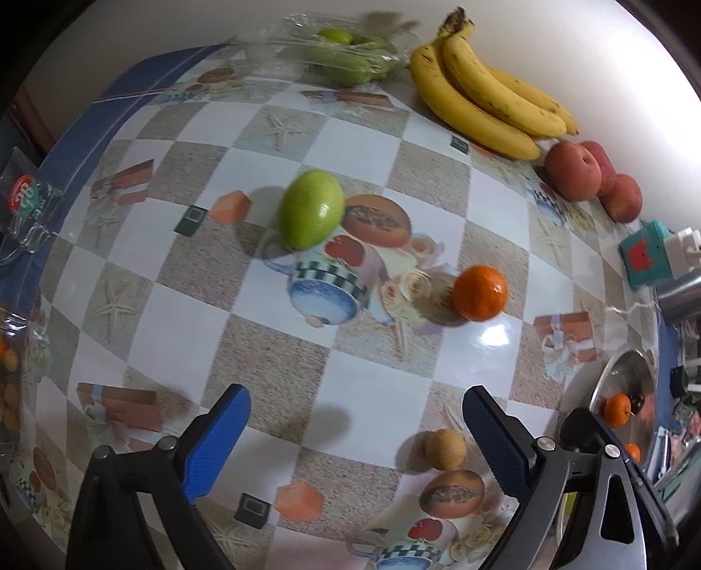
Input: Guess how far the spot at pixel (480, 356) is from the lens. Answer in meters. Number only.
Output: 0.170
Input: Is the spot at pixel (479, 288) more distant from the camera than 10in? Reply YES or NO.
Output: NO
